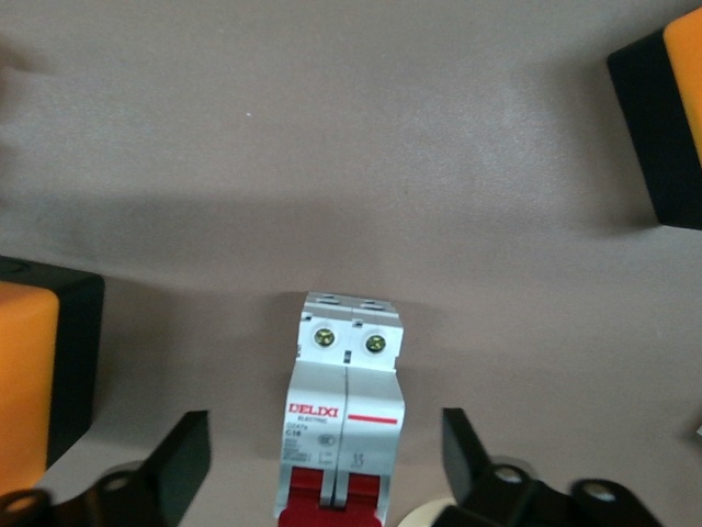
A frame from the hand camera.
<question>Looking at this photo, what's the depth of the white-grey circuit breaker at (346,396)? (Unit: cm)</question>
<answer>12.9 cm</answer>
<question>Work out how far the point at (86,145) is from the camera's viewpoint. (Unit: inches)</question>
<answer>6.8 in</answer>
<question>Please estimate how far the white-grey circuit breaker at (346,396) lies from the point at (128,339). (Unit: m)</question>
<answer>0.115 m</answer>
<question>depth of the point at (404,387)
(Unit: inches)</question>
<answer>7.7 in</answer>
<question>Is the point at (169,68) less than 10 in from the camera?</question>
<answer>Yes</answer>
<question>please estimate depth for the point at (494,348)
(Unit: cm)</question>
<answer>19.2 cm</answer>
